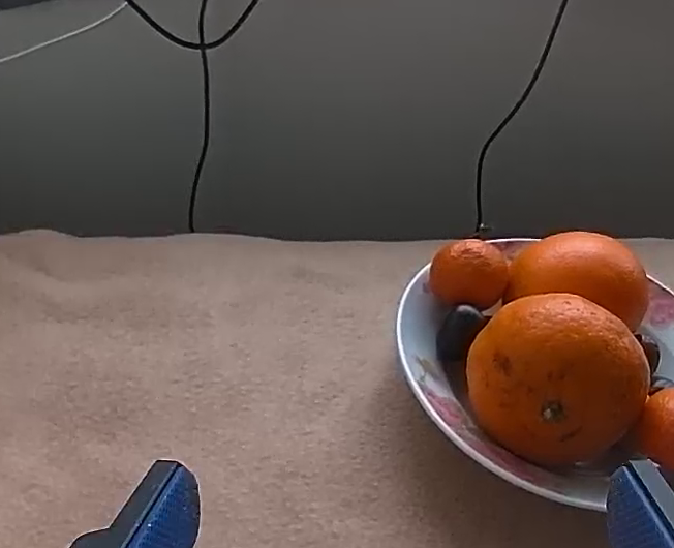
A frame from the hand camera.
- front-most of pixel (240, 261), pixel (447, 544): pixel (447, 544)
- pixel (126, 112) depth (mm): 454
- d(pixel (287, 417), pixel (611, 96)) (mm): 405
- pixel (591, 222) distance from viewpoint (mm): 574
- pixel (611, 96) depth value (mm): 498
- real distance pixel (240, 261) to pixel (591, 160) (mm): 347
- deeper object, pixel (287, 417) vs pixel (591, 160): pixel (591, 160)
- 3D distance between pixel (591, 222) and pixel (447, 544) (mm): 430
